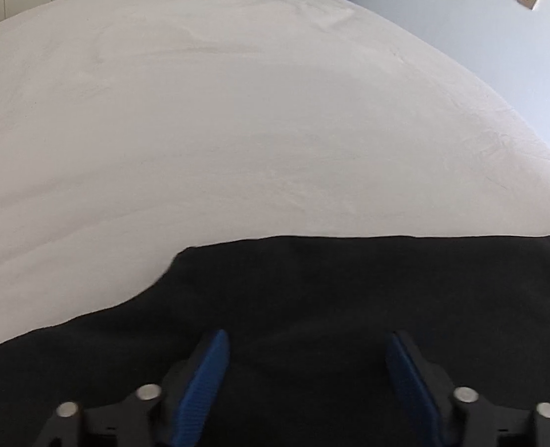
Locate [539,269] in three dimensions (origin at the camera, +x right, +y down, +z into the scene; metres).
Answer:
(0.203, 0.030, 0.165)

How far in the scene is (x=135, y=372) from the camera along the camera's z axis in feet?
0.34

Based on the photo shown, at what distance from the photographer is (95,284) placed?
0.13 meters

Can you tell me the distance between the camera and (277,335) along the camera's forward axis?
123 mm

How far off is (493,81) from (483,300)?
4.459 ft

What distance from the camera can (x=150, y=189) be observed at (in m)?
0.16

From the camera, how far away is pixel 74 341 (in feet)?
0.35

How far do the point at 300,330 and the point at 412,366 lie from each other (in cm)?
5.2

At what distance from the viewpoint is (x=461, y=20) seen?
100.1 centimetres

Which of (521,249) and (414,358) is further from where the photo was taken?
(521,249)

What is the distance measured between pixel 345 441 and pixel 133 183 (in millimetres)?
169

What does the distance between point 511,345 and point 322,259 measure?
12.8 cm

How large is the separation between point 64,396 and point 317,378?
0.367ft

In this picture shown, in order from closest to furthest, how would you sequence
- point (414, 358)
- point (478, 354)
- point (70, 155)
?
point (414, 358)
point (478, 354)
point (70, 155)

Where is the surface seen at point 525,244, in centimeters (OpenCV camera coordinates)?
(19.4, 1.1, 17.7)

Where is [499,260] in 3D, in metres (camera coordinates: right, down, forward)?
(0.154, 0.022, 0.166)

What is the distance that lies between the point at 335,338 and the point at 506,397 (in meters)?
0.11

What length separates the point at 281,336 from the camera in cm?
12.3

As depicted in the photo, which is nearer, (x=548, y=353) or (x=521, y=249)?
(x=548, y=353)

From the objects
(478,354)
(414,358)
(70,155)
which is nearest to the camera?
(414,358)

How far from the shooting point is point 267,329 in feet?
0.41

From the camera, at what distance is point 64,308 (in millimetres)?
120
